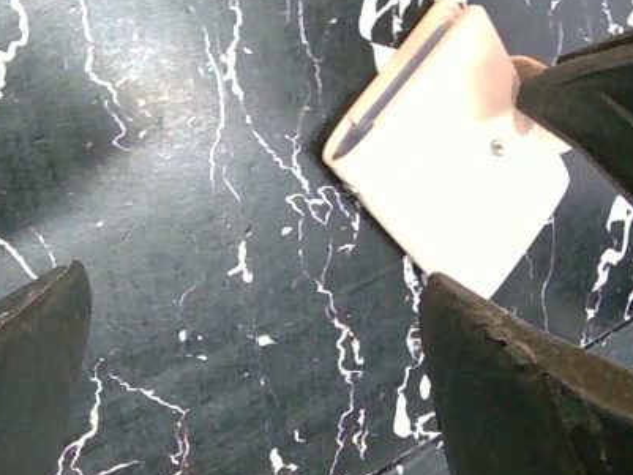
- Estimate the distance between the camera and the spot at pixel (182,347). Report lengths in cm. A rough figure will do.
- About 23 centimeters.
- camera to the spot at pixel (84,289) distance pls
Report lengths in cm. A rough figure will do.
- 15 centimeters.
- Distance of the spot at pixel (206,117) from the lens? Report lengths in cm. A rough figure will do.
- 21 centimeters or so.
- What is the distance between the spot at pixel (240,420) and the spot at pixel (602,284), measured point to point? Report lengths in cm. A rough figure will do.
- ~22 centimeters
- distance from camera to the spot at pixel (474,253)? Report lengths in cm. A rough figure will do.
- It's about 28 centimeters away.
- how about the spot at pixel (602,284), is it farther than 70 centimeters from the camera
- No
